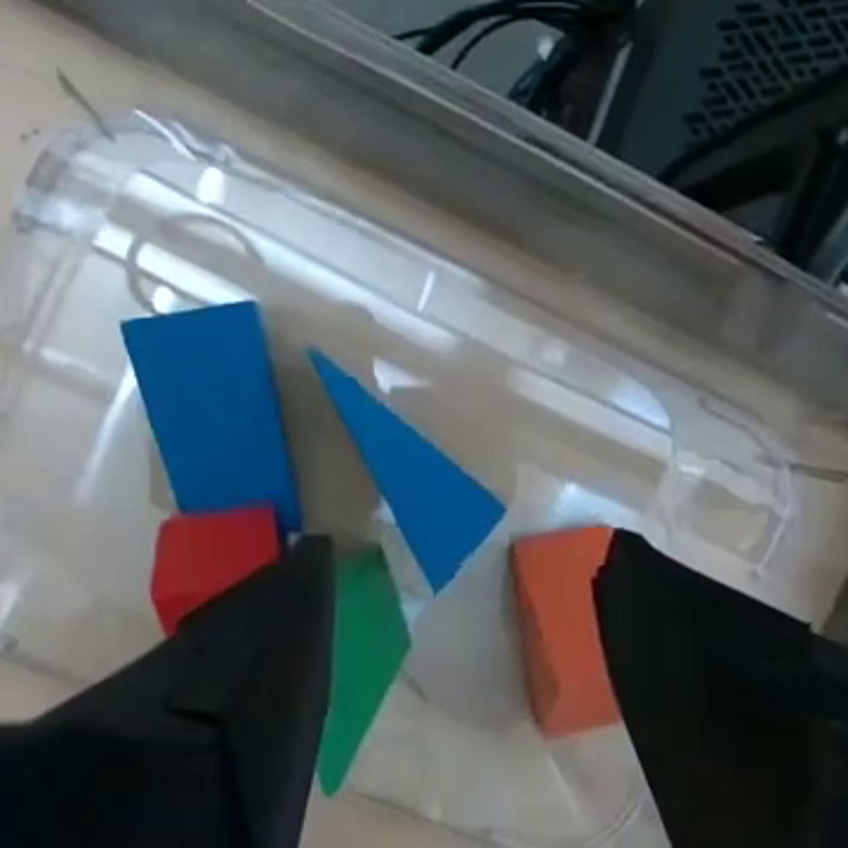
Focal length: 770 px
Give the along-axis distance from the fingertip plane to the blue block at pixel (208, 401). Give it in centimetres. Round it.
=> 7 cm
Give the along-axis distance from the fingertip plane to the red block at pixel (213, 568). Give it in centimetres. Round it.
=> 6 cm
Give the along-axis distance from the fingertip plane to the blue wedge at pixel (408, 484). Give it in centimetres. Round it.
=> 7 cm
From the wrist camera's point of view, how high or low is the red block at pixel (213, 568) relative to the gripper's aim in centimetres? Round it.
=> down by 4 cm
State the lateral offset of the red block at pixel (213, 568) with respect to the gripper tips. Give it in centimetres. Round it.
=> left by 5 cm
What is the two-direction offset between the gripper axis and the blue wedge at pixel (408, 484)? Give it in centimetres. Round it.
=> left by 1 cm, down by 2 cm
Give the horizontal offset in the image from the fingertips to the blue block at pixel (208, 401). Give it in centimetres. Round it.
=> left by 6 cm
